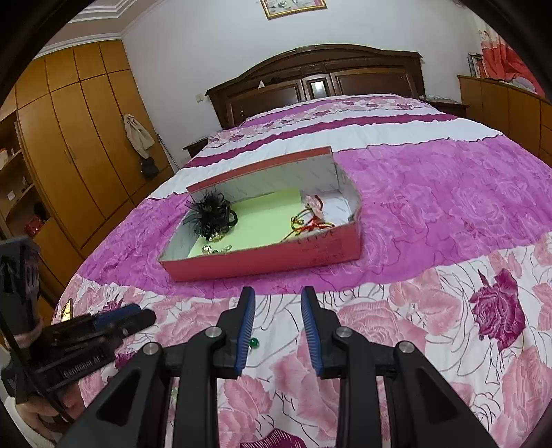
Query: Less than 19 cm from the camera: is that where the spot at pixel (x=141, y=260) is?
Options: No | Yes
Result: No
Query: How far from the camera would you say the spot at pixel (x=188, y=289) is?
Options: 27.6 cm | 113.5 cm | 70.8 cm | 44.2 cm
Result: 27.6 cm
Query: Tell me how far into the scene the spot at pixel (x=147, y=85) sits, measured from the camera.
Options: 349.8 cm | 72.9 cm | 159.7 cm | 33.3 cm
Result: 159.7 cm
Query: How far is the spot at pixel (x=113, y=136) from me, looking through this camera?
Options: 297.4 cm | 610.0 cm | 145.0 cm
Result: 145.0 cm
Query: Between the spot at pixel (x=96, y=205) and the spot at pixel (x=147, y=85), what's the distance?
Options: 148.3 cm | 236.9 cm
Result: 148.3 cm
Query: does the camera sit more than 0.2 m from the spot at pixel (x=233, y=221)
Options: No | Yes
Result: Yes
